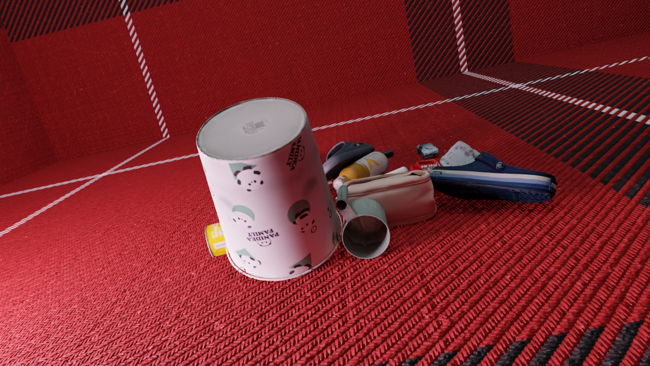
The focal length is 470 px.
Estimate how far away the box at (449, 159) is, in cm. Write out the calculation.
Edge pixels: (411, 165), (475, 159)
True span ≈ 15.3 cm
Span in the image = √((475 − 411)² + (165 − 159)²) = 64 px
Depth = focal length × true span ÷ span in the image = 470 × 15.3 ÷ 64 = 112.4 cm
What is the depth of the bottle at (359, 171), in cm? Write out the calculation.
Edge pixels: (332, 181), (388, 160)
True span ≈ 15.3 cm
Span in the image = √((388 − 332)² + (181 − 160)²) = 60 px
Depth = focal length × true span ÷ span in the image = 470 × 15.3 ÷ 60 = 119.8 cm
